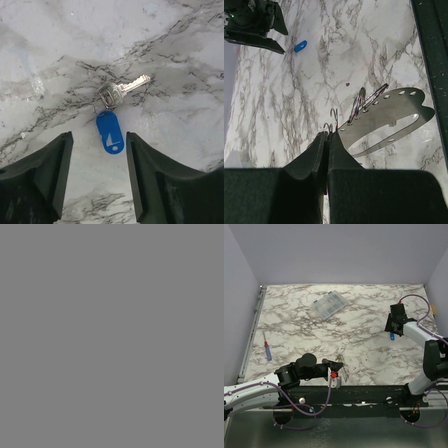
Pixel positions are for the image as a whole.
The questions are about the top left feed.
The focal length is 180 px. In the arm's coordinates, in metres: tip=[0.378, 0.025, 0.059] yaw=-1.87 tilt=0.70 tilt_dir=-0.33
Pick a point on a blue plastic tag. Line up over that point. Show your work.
Blue plastic tag: pixel (109, 131)
Spot straight below the gripper: (100, 126)
Error right in the picture ~ 0.010 m
Error up in the picture ~ -0.005 m
Picture right, in the arm's axes = (cos(yaw), sin(yaw)) = (cos(-1.87), sin(-1.87)) = (-0.295, -0.956)
Picture up, in the arm's axes = (-sin(yaw), cos(yaw)) = (0.956, -0.295)
Move = error right * picture right + error up * picture up = 0.010 * (-0.295, -0.956) + (-0.005) * (0.956, -0.295) = (-0.008, -0.008) m
Goal = tip + move = (0.378, 0.025) + (-0.008, -0.008) = (0.370, 0.017) m
Length of the move = sqrt((-0.008)**2 + (-0.008)**2) = 0.011 m
Lined up to begin with (within 0.02 m)? 0.011 < 0.02, so yes
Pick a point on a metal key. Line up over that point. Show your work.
Metal key: pixel (123, 90)
Spot straight below the gripper: (100, 126)
Error right in the picture ~ 0.025 m
Error up in the picture ~ 0.036 m
Picture right, in the arm's axes = (cos(yaw), sin(yaw)) = (cos(-1.87), sin(-1.87)) = (-0.295, -0.956)
Picture up, in the arm's axes = (-sin(yaw), cos(yaw)) = (0.956, -0.295)
Move = error right * picture right + error up * picture up = 0.025 * (-0.295, -0.956) + 0.036 * (0.956, -0.295) = (0.027, -0.035) m
Goal = tip + move = (0.378, 0.025) + (0.027, -0.035) = (0.405, -0.010) m
Length of the move = sqrt(0.027**2 + (-0.035)**2) = 0.044 m
Lined up to begin with (within 0.02 m)? 0.044 >= 0.02, so no
